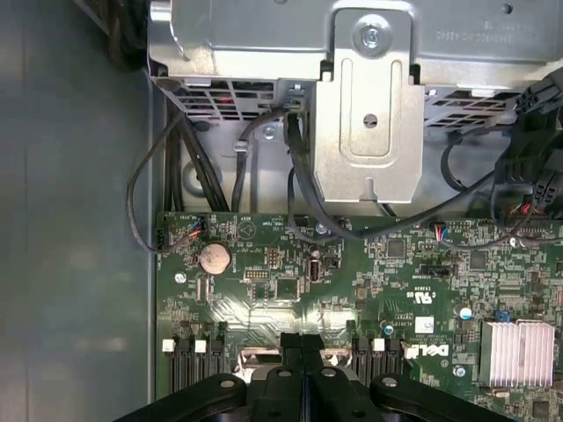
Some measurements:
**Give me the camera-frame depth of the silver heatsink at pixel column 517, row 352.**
~23.6 centimetres

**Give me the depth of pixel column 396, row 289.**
~24.2 centimetres

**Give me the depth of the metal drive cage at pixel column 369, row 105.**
~15.3 centimetres

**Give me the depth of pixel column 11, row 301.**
~10.3 centimetres

